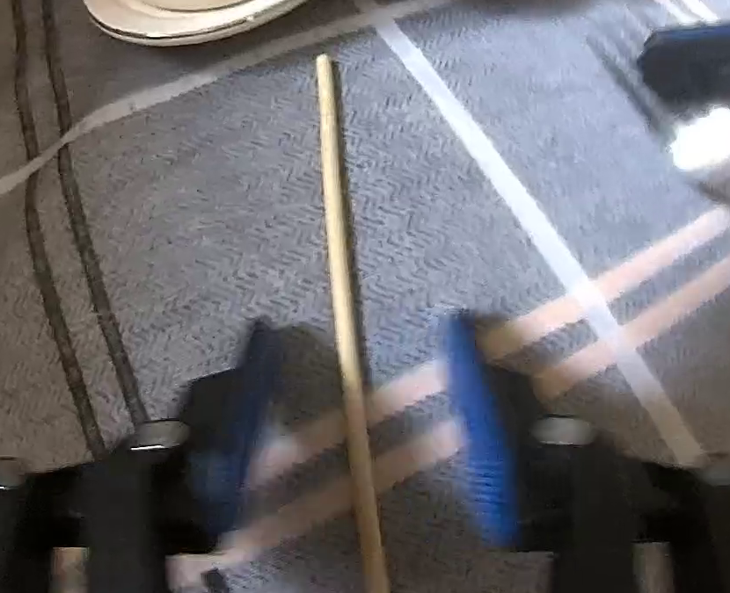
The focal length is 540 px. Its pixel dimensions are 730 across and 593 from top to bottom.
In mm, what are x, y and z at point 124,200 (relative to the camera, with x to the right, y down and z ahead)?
(-70, -26, 145)

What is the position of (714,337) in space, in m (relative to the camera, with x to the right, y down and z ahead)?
(0.097, 0.016, 0.129)

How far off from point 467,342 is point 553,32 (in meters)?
0.12

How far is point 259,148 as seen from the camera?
5.93 inches

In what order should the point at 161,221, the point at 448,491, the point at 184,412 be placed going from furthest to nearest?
1. the point at 161,221
2. the point at 448,491
3. the point at 184,412

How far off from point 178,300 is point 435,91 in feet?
0.32

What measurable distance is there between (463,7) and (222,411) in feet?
0.51

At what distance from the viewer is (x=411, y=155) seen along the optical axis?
0.15 metres

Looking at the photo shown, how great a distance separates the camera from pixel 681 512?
0.07m

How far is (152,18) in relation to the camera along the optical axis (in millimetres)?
141

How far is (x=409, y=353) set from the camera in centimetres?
13.1

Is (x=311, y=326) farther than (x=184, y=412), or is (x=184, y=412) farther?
(x=311, y=326)

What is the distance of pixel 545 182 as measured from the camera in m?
0.14

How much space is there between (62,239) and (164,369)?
52 mm

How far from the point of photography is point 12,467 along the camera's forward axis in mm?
73

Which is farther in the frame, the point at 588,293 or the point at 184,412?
the point at 588,293

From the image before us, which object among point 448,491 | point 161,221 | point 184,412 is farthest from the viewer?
point 161,221

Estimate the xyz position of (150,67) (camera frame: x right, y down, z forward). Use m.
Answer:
(-0.073, -0.075, 0.161)

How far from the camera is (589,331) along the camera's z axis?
13.1 cm

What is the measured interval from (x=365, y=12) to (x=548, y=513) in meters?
0.16

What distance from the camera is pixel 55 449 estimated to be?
123 mm

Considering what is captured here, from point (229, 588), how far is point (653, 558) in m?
0.10
